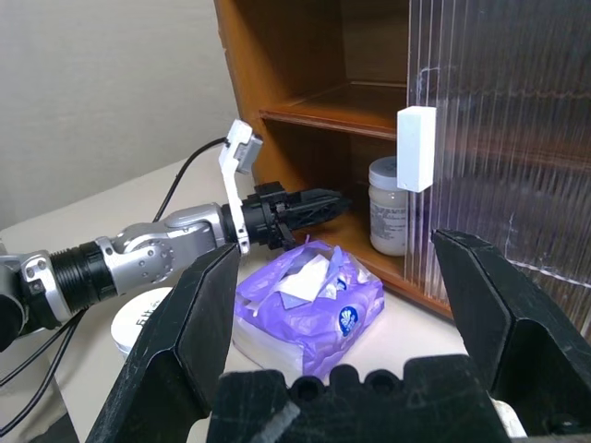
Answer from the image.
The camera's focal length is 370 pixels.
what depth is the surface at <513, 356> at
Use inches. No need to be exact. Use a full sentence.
The surface at <513, 356> sits 3 in from the camera.

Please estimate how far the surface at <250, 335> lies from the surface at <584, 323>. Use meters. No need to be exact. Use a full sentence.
Going straight from the surface at <250, 335> to the surface at <584, 323> covers 0.21 m.

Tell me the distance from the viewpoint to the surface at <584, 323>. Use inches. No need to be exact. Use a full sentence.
Looking through the camera, the surface at <584, 323> is about 8 in away.

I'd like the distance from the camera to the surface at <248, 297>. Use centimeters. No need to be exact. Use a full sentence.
Looking through the camera, the surface at <248, 297> is about 27 cm away.

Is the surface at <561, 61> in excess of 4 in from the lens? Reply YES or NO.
YES

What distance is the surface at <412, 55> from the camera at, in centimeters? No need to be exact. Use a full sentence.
The surface at <412, 55> sits 21 cm from the camera.

